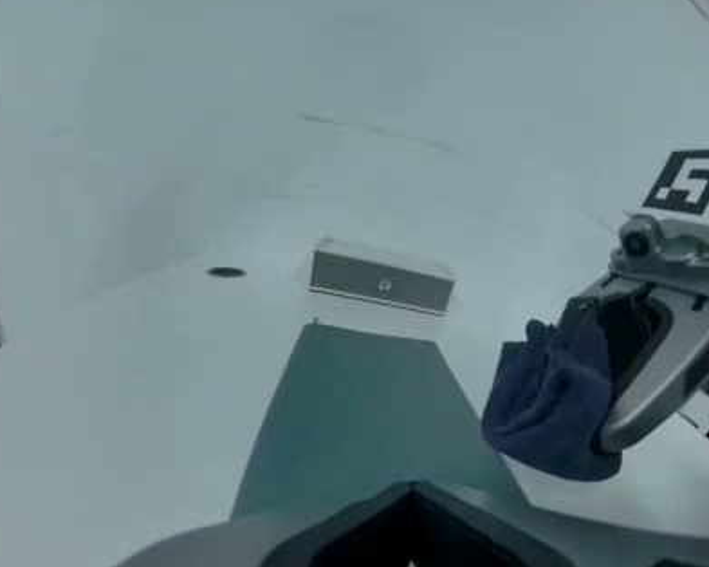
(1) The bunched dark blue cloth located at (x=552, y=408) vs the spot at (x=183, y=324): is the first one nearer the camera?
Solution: yes
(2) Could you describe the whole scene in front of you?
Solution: I'm looking at a pale, smooth surface with a few faint scuff lines and a small dark oval spot. A grey box with a light edge sits near the middle, just beyond a grey-green tapering shape that reaches up from the bottom of the view. On the right, a silver mechanical arm or gripper has a bunched dark blue cloth at its end.
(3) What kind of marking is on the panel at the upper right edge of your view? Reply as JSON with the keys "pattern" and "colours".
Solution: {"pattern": "blocky square marker", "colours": ["black", "white"]}
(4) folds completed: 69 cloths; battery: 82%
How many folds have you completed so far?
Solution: 69 cloths
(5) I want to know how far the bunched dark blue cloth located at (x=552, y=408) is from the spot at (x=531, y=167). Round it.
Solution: 67 cm
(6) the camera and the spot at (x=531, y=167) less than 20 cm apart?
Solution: no
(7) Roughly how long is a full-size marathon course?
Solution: About 42.2 kilometres
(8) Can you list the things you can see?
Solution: I can see a grey box, a dark blue cloth, a silver mechanical arm or gripper, a black-and-white marker, a small dark oval spot and a grey-green tapering shape on a pale surface.
